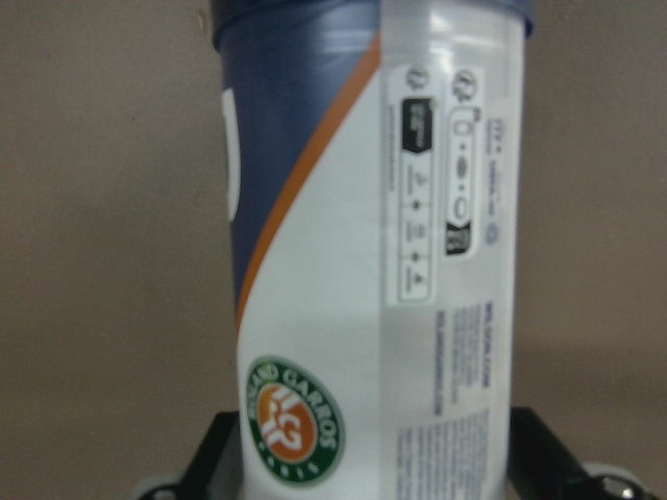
Prompt: Which is farther away in this picture, the spot at (304, 354) or the spot at (3, 341)? Tell me briefly.
Response: I'd go with the spot at (3, 341).

Prompt: From the spot at (3, 341), how far is the spot at (392, 422)? Roughly is fine. Tell me briefly.
Response: I'd say 15 centimeters.

Prompt: Can you tell how far the spot at (392, 422) is from the camera? Roughly is fine. Tell me briefly.
Response: Roughly 10 centimeters.

Prompt: What is the distance between the camera and the spot at (518, 51)? Roughly is fine. Tell me briefly.
Response: About 11 centimeters from the camera.

Prompt: Can you tell me whether the spot at (329, 33) or the spot at (3, 484) is closer to the camera? Tell me briefly.
Response: Looks like the spot at (329, 33).

Prompt: What is the distance between the spot at (3, 484) and the spot at (329, 33), measured point to point? Roughly is fine. Tell me briefly.
Response: I'd say 20 centimeters.

